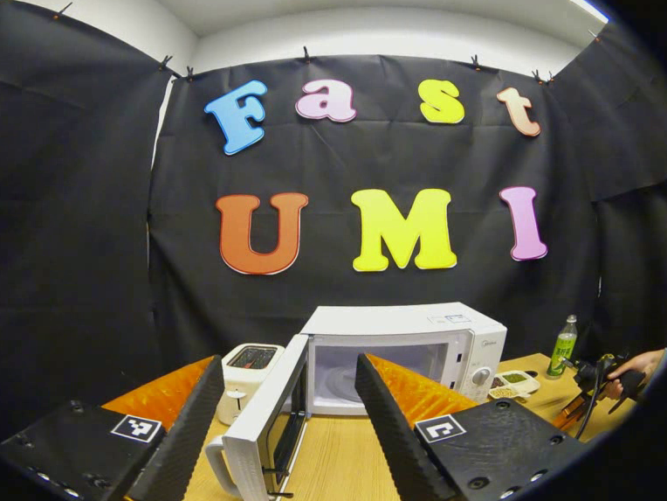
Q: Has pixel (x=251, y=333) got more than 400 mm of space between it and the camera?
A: Yes
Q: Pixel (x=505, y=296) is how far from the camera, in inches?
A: Approximately 31.6 in.
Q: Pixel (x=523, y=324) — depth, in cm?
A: 78.4 cm or so.
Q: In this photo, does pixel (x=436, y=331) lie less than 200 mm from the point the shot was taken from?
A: No
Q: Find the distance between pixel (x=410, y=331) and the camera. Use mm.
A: Pixel (x=410, y=331) sits about 475 mm away.
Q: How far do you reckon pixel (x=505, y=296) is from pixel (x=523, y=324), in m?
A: Around 0.148 m, point to point.
